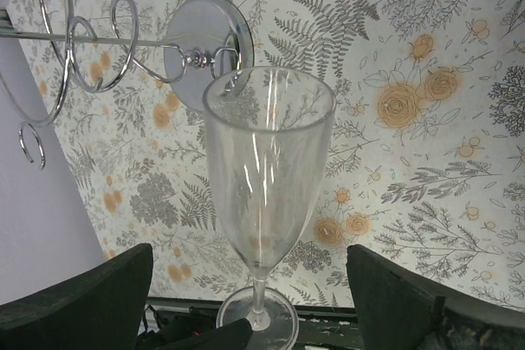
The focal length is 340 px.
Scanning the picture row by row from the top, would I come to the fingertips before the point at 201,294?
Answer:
Yes
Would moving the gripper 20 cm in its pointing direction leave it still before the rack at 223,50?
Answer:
Yes
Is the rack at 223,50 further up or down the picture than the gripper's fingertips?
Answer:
Up
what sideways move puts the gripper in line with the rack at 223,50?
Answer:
0.034 m left
